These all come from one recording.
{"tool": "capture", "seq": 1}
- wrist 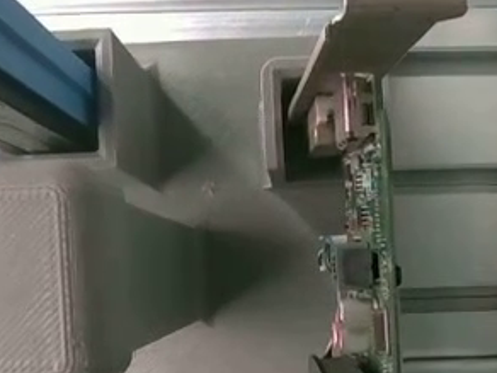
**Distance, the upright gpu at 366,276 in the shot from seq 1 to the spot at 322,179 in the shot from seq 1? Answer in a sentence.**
The direct distance between the upright gpu at 366,276 in the shot from seq 1 and the spot at 322,179 in the shot from seq 1 works out to 7 centimetres.

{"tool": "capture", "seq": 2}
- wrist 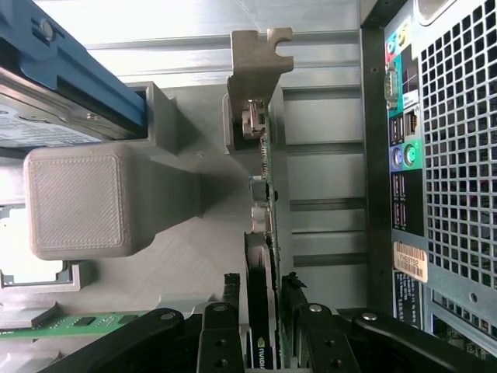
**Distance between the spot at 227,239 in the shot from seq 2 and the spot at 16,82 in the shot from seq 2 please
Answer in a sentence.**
The spot at 227,239 in the shot from seq 2 and the spot at 16,82 in the shot from seq 2 sit about 15 centimetres from each other.

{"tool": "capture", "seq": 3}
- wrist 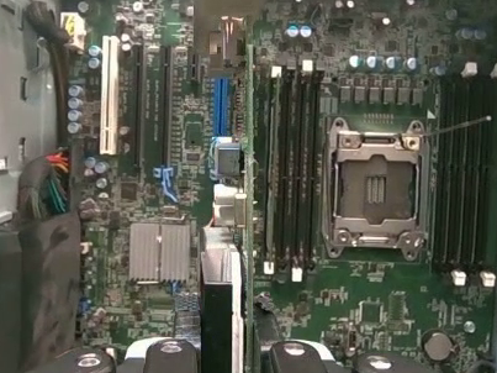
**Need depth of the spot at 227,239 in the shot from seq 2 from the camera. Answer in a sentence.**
The range from the camera to the spot at 227,239 in the shot from seq 2 is 22 centimetres.

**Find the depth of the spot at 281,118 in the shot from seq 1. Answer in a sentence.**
The scene depth at the spot at 281,118 in the shot from seq 1 is 18 centimetres.

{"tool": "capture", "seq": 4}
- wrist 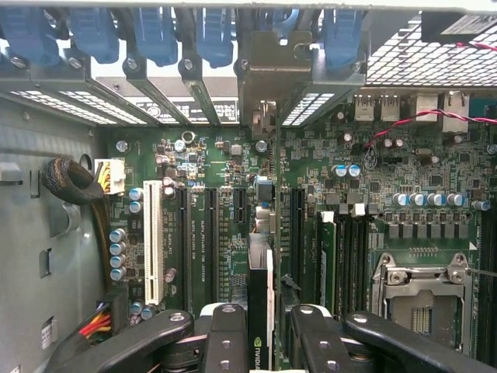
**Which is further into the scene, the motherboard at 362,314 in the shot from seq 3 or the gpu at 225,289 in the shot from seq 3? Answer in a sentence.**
Between the gpu at 225,289 in the shot from seq 3 and the motherboard at 362,314 in the shot from seq 3, the one that lies farther from the camera is the motherboard.

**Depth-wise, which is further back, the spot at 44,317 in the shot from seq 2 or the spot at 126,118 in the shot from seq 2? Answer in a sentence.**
Of the pair the spot at 44,317 in the shot from seq 2 and the spot at 126,118 in the shot from seq 2, the one farther out is the spot at 44,317 in the shot from seq 2.

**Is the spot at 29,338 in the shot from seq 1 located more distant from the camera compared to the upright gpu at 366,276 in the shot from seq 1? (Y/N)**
N

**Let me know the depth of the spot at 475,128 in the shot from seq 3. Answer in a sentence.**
The z-distance from the camera to the spot at 475,128 in the shot from seq 3 is 36 centimetres.

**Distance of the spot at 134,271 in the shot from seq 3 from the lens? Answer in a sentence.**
Looking through the camera, the spot at 134,271 in the shot from seq 3 is about 36 centimetres away.

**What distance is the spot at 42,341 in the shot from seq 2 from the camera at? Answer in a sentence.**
The scene depth at the spot at 42,341 in the shot from seq 2 is 22 centimetres.

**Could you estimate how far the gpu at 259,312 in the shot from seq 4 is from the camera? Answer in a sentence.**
The gpu at 259,312 in the shot from seq 4 lies at roughly 12 centimetres from the camera.

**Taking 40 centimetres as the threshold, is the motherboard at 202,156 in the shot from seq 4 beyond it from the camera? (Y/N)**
N

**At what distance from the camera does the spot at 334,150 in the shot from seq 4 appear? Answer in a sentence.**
The spot at 334,150 in the shot from seq 4 sits 22 centimetres from the camera.

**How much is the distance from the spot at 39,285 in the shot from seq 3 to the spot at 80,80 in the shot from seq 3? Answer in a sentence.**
The 3D distance between the spot at 39,285 in the shot from seq 3 and the spot at 80,80 in the shot from seq 3 comes to 16 centimetres.

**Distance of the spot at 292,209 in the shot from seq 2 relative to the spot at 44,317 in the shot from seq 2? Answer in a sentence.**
The distance of the spot at 44,317 in the shot from seq 2 from the spot at 292,209 in the shot from seq 2 is about 18 centimetres.

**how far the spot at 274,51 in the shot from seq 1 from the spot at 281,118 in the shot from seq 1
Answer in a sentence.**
The distance from the spot at 274,51 in the shot from seq 1 to the spot at 281,118 in the shot from seq 1 is 5 centimetres.

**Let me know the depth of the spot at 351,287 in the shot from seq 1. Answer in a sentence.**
The estimated depth of the spot at 351,287 in the shot from seq 1 from the camera is 15 centimetres.

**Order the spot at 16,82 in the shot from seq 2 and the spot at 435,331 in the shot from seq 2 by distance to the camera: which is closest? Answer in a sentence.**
The nearer to the camera, of the spot at 16,82 in the shot from seq 2 and the spot at 435,331 in the shot from seq 2, is the spot at 16,82 in the shot from seq 2.

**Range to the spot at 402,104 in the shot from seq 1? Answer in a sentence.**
Relative to the camera, the spot at 402,104 in the shot from seq 1 sits at a depth of 23 centimetres.

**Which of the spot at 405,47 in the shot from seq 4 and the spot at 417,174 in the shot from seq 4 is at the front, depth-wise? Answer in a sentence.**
Of the spot at 405,47 in the shot from seq 4 and the spot at 417,174 in the shot from seq 4, the shallower in depth is the spot at 405,47 in the shot from seq 4.

